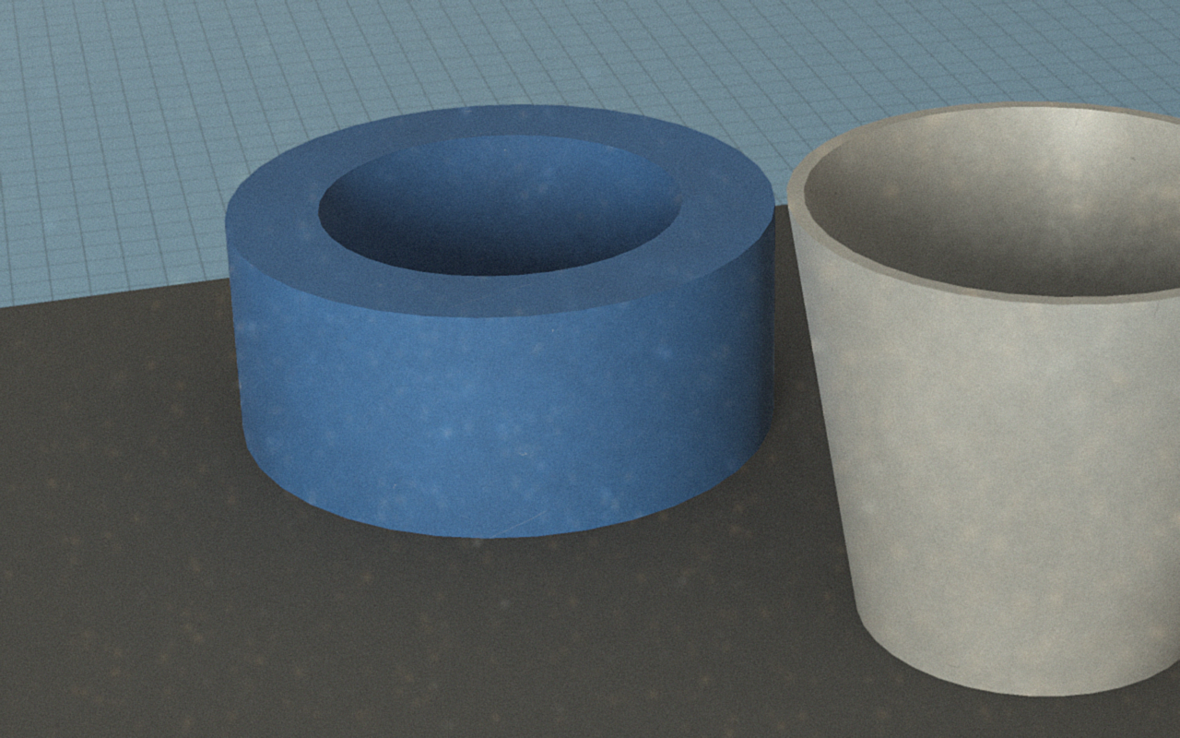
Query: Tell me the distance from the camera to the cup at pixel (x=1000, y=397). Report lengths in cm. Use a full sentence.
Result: The z-distance from the camera to the cup at pixel (x=1000, y=397) is 44.9cm.
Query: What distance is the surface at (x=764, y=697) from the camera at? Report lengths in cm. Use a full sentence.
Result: Relative to the camera, the surface at (x=764, y=697) sits at a depth of 48.6cm.
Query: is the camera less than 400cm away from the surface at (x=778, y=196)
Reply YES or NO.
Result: YES.
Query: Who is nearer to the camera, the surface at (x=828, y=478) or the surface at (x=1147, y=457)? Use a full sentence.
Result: Of the surface at (x=828, y=478) and the surface at (x=1147, y=457), the one in front from the camera's view is the surface at (x=1147, y=457).
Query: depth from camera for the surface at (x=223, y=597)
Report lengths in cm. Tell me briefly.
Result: The surface at (x=223, y=597) appears at a camera distance of 52.2cm.
